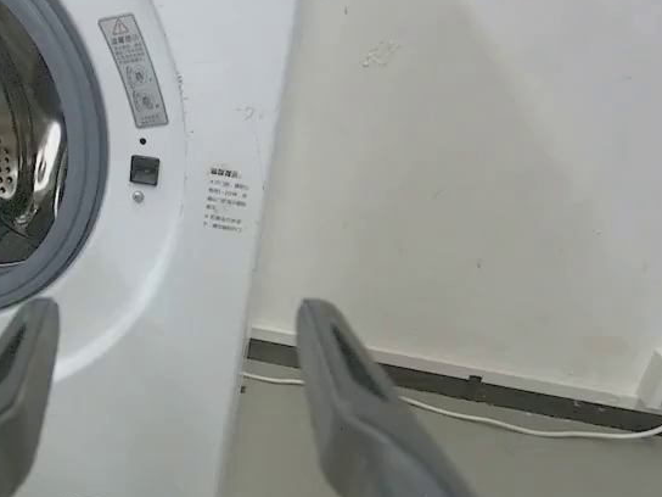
Point [196, 448] vs point [601, 451]: is the first one farther from the camera? Answer: No
Depth estimate for point [273, 338], please. [centimetres] Answer: It's 108.0cm away.
please estimate depth for point [368, 247]
[centimetres] Answer: 102.4cm, roughly.
From the viewpoint of this shot, is point [573, 96] under 60cm away? Answer: No
